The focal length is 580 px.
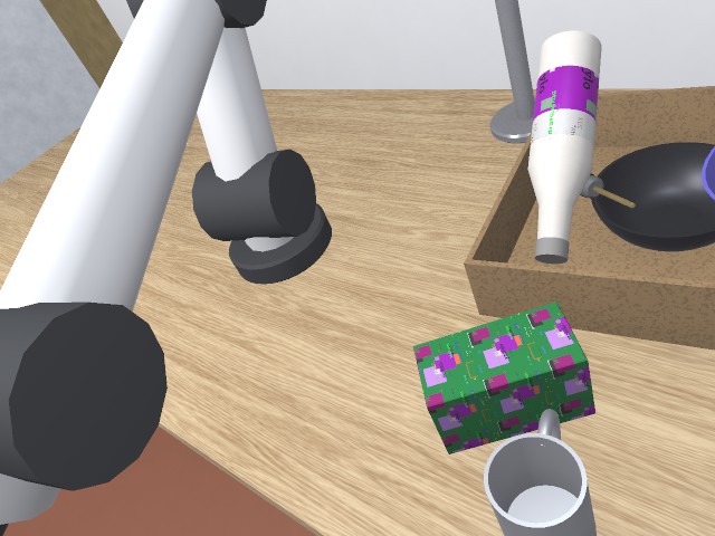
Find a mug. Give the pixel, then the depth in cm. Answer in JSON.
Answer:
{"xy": [540, 485], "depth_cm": 44.9}

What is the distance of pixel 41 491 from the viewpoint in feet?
1.179

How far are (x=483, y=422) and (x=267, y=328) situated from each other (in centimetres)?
31.7

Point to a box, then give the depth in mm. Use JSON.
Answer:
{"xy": [504, 377], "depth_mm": 448}

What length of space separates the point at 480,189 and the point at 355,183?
204 mm

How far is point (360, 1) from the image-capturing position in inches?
41.27

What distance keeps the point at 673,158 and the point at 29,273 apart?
61.2 cm

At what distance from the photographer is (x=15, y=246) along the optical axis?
1148 mm

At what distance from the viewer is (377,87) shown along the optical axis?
1.175 m

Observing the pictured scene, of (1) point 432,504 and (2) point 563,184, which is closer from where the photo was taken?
(1) point 432,504

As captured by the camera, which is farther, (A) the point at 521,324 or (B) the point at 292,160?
(B) the point at 292,160

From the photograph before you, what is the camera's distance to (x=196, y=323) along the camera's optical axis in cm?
76.0

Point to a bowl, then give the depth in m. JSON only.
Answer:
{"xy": [659, 198], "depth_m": 0.623}

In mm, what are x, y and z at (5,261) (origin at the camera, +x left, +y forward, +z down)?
(678, 1110, -12)

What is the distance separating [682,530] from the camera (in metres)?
0.398

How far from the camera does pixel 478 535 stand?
1.451ft

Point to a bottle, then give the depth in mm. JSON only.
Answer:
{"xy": [563, 135], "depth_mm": 549}

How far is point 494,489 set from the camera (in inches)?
16.10

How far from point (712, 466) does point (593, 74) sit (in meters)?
0.369

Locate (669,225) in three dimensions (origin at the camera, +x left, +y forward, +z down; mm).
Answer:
(-321, 593, -44)

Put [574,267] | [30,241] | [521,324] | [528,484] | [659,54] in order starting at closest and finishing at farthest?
[30,241], [528,484], [521,324], [574,267], [659,54]
